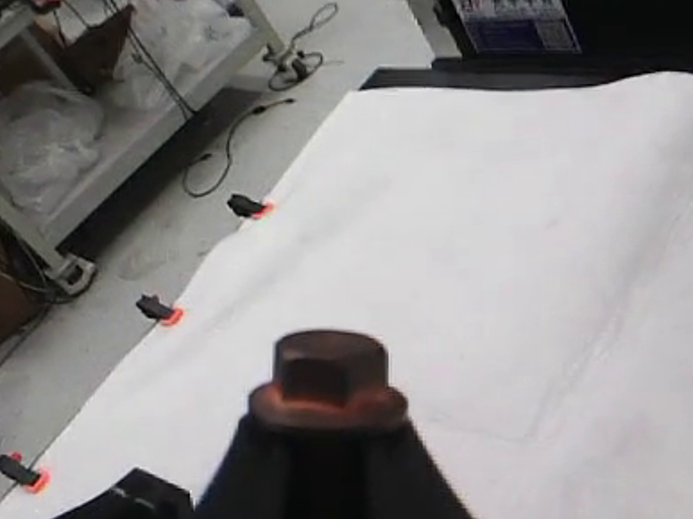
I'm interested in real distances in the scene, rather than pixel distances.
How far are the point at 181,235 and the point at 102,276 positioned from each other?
269 mm

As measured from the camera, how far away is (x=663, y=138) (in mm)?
606

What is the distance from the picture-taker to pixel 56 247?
7.903 ft

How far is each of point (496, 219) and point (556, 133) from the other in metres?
0.09

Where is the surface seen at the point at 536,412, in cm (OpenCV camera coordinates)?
(10.8, 8.7, 50.9)

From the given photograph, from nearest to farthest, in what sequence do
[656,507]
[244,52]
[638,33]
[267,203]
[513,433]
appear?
[656,507]
[513,433]
[638,33]
[267,203]
[244,52]

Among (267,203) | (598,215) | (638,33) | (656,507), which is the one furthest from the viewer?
(267,203)

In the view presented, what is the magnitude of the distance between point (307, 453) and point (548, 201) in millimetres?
542

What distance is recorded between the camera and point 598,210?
23.33 inches

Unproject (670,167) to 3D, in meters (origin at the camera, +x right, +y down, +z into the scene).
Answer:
(0.214, -0.061, 0.585)

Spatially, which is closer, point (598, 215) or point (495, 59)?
point (598, 215)

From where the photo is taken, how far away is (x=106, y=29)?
278.0 centimetres

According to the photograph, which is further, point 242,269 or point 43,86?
point 43,86

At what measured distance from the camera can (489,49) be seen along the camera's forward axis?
851mm

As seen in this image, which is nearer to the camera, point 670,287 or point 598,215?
point 670,287

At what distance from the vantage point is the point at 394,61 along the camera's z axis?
8.000 feet

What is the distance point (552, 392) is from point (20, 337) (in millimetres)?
2208

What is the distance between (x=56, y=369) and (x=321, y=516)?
2271 millimetres

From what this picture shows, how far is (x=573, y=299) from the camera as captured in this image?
55.1 cm

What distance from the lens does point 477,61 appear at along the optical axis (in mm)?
868

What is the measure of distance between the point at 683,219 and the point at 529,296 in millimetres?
105

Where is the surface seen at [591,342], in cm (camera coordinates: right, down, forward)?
(14.4, 4.9, 52.3)

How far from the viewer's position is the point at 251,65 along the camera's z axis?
9.637ft
